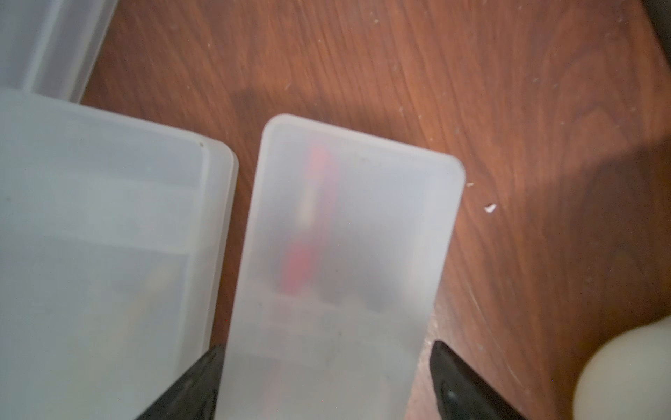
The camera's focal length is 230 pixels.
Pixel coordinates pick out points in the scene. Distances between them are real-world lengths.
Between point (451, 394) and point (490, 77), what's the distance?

roughly 0.119 m

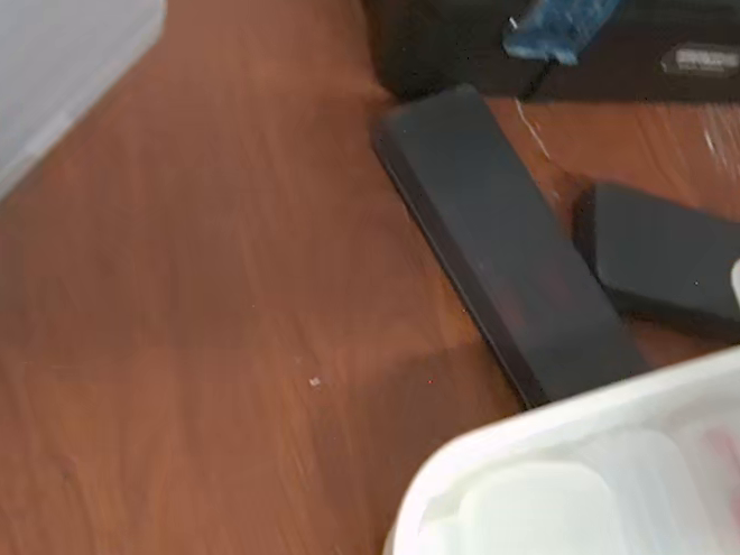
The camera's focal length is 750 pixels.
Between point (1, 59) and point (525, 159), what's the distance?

roughly 0.298 m

